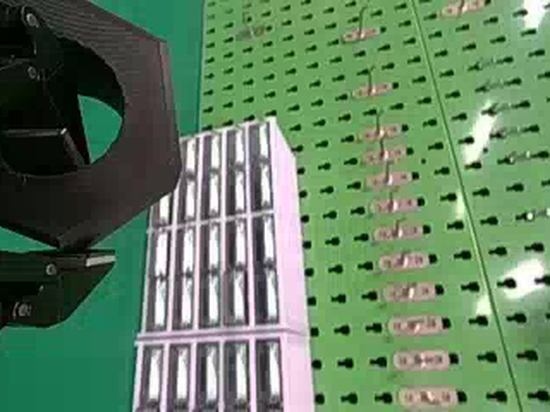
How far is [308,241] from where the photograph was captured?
672 mm

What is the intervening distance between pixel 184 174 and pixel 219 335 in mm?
264

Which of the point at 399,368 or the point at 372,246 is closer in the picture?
the point at 399,368

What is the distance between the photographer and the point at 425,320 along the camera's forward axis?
22.20 inches

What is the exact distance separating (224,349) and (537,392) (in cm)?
42.4

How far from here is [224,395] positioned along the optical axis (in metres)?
0.46

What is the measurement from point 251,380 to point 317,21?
762 mm

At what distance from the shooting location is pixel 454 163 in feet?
2.10

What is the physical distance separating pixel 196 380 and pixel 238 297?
118 millimetres

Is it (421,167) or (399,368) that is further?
(421,167)

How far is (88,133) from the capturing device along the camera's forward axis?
496 mm

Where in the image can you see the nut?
[150, 143]

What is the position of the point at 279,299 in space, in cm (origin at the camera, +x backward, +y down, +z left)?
(-48.8, 12.3, -0.5)

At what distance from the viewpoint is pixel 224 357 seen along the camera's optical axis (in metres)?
0.47

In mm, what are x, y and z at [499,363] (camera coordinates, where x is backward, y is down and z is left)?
(-518, 219, -312)

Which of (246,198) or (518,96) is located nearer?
(246,198)

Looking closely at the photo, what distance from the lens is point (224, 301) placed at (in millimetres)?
503

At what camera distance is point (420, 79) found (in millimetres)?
722
